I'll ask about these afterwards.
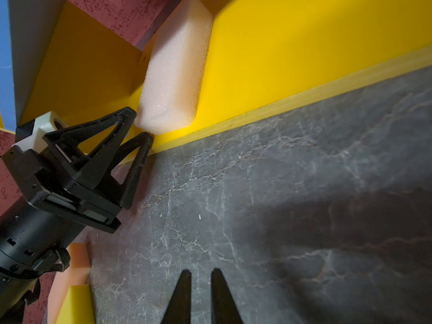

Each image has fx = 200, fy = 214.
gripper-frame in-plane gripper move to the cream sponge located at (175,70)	Left by 1.6 centimetres, then up by 7.9 centimetres
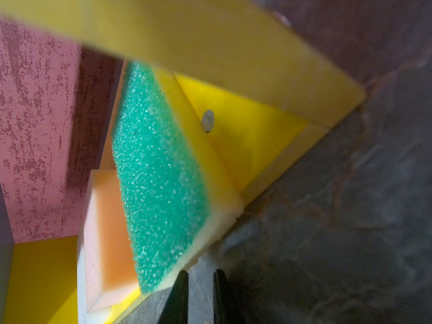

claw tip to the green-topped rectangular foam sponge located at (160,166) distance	5.3 centimetres
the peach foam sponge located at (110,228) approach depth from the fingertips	6.1 centimetres
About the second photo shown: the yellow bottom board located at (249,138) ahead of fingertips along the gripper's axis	0.6 centimetres
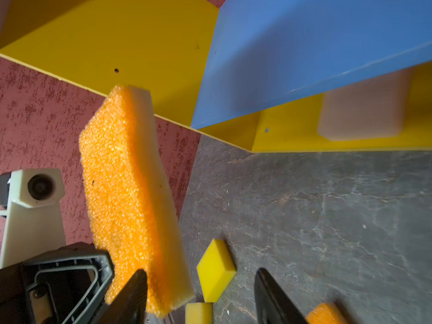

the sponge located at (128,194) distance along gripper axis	3.1 centimetres
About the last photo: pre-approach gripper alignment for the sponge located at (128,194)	Left by 3.6 centimetres, then up by 2.5 centimetres
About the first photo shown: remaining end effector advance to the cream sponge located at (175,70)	12.5 centimetres
